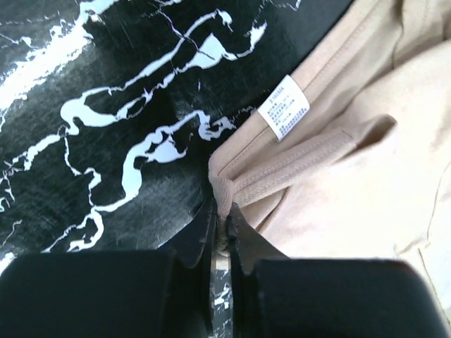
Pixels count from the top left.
To move the tan cloth near (354, 184) farther from the middle of the picture, which way would it have to go, left or right? Answer in JSON. -> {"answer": "right"}
With the least rotation, the arm should get the tan cloth near (354, 184) off the edge of the image. Should the camera yaw right or left? Answer in JSON. -> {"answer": "left"}
